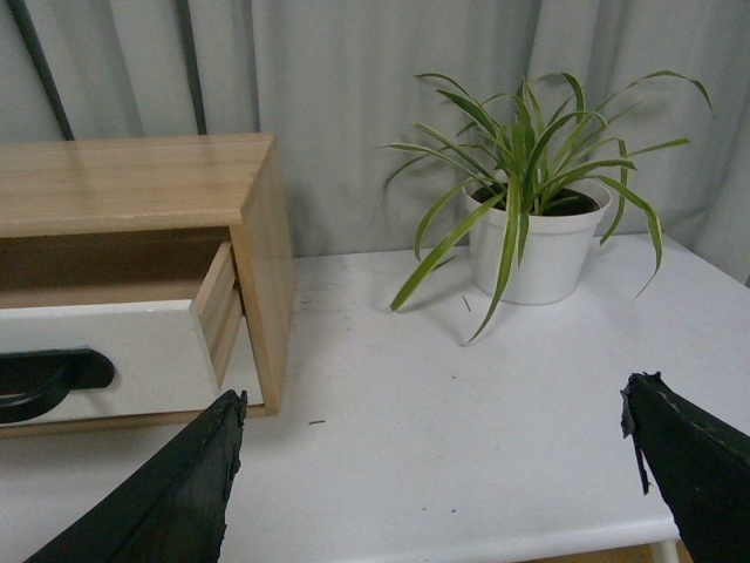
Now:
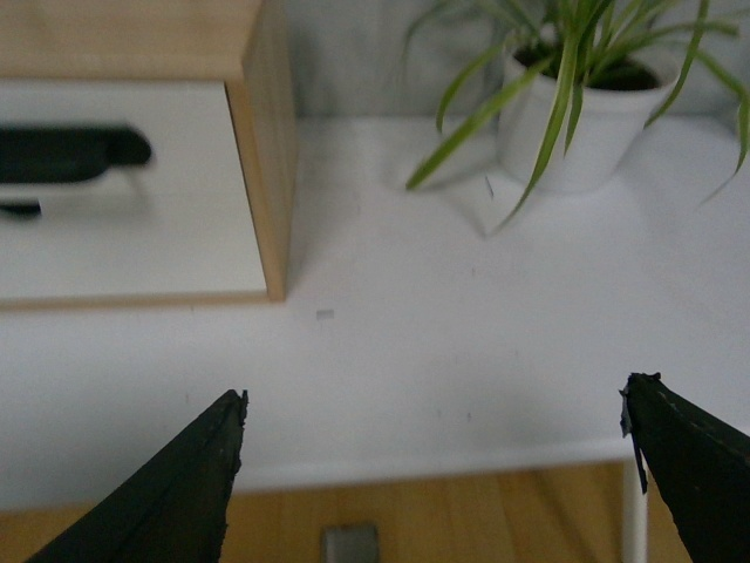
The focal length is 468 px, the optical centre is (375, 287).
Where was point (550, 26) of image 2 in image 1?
[501, 172]
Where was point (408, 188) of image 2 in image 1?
[393, 308]
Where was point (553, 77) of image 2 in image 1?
[503, 209]
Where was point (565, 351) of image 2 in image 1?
[543, 444]
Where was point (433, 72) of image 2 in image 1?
[409, 212]
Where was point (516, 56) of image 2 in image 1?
[473, 196]
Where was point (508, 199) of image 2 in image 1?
[481, 313]
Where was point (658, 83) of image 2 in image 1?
[595, 207]
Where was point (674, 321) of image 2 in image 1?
hidden
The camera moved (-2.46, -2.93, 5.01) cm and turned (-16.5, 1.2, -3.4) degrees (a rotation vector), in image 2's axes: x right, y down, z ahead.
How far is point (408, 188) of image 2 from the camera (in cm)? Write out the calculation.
Match in image 1: (393, 308)
Lens distortion: small
With the camera's turn undone = (393, 308) rotated by (16.5, -1.2, 3.4) degrees = (386, 172)
Disparity in x = 386 - 408 = -22 px
Pixels from centre = 386 - 375 = 11 px
Depth = (focal length × move right - pixels from centre × move ahead) / disparity = (468 × (-2.46) - 11 × 5.01) / (-22) = (-1151.28 - 55.11) / (-22) = -1206.39 / (-22) = 54.8 cm
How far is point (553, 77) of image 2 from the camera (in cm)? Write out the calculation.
Match in image 1: (503, 209)
Lens distortion: small
With the camera's turn undone = (503, 209) rotated by (16.5, -1.2, 3.4) degrees = (513, 69)
Disparity in x = 513 - 553 = -40 px
Pixels from centre = 513 - 375 = 138 px
Depth = (focal length × move right - pixels from centre × move ahead) / disparity = (468 × (-2.46) - 138 × 5.01) / (-40) = (-1151.28 - 691.38) / (-40) = -1842.66 / (-40) = 46.1 cm
